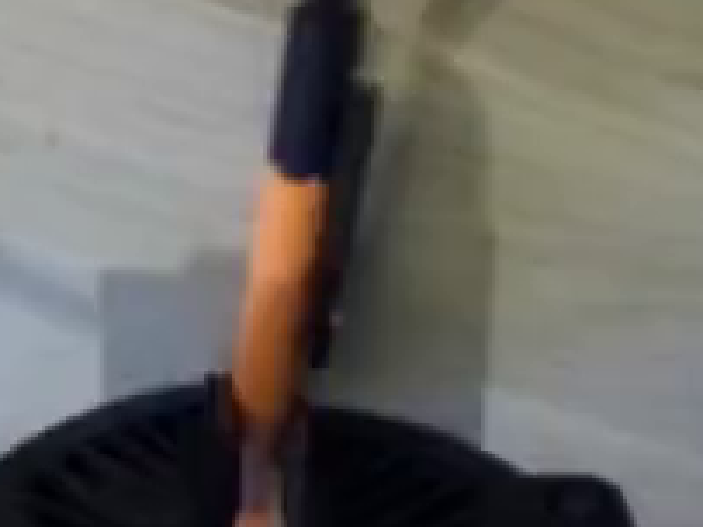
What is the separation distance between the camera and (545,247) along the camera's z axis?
0.20 metres

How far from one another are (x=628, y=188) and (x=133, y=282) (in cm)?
7.7

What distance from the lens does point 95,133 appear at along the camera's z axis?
189 mm

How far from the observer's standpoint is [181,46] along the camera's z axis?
18.3cm

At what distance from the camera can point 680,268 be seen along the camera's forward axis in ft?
0.64

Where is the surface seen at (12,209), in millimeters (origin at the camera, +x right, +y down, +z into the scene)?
(-53, -8, 196)

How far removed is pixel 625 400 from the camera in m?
0.21

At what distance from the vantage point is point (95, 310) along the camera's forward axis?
0.665 feet

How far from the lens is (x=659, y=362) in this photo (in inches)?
7.98

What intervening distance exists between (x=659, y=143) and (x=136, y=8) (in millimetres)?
77

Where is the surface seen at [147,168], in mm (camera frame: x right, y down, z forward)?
(-31, -14, 192)

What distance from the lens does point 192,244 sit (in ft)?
0.65

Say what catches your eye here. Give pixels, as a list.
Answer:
- orange pen (292, 223)
